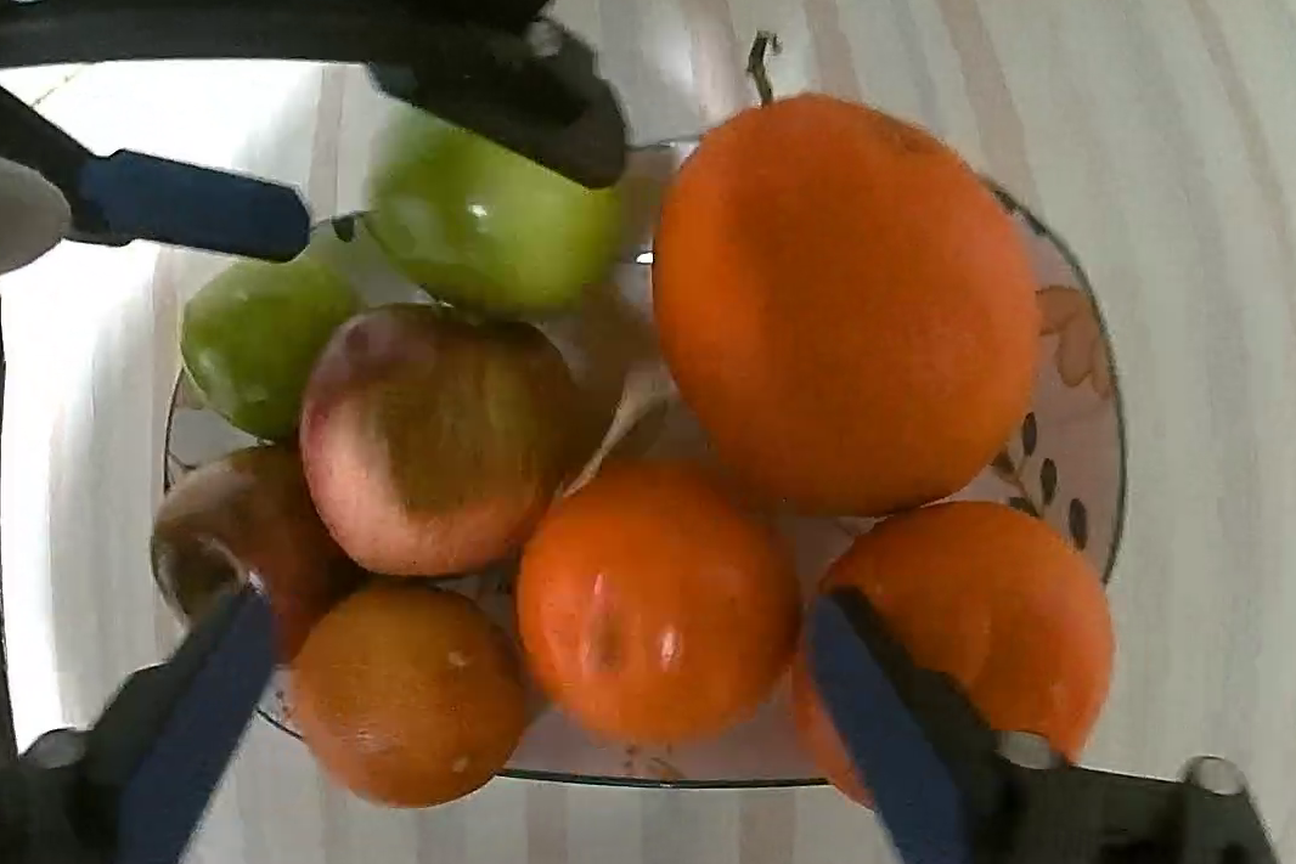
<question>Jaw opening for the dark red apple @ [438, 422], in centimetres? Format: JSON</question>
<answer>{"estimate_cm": 6.0}</answer>
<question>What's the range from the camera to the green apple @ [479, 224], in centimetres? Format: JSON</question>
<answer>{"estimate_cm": 14.4}</answer>
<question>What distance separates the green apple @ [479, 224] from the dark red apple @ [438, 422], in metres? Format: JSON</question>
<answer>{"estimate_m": 0.040}</answer>
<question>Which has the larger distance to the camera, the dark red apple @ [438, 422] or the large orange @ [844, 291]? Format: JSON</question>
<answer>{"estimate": "dark red apple"}</answer>
